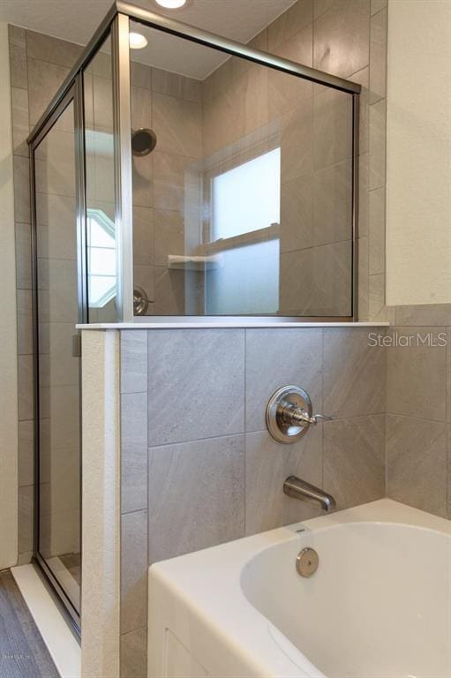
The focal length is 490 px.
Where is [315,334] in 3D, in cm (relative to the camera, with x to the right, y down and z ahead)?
(27, -1, 149)

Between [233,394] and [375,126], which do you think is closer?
[233,394]

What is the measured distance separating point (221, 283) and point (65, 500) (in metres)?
1.02

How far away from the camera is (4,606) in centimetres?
189

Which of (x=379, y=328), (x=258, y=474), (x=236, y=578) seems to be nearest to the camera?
(x=236, y=578)

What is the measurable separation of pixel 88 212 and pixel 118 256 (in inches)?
14.7

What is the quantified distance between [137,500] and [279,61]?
1.38 meters

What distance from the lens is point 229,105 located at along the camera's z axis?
1675mm

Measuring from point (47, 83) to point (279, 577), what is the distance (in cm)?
221

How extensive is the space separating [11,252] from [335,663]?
6.40 feet

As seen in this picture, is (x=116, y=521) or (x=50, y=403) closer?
(x=116, y=521)

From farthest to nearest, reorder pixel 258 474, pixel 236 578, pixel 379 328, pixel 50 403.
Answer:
pixel 50 403
pixel 379 328
pixel 258 474
pixel 236 578

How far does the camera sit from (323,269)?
1.69 m

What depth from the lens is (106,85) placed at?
53.1 inches

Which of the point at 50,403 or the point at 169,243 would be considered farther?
the point at 50,403

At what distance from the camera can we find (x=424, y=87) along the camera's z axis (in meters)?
1.51

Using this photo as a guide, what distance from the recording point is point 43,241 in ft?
6.85

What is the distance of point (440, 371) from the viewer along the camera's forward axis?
58.7 inches

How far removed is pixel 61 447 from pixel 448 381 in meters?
1.42

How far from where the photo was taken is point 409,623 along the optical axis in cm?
135

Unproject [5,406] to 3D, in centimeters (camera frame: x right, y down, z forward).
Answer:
(-96, 30, 215)

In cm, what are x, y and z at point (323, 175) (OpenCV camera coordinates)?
(34, -57, 170)

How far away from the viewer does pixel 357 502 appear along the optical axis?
160cm
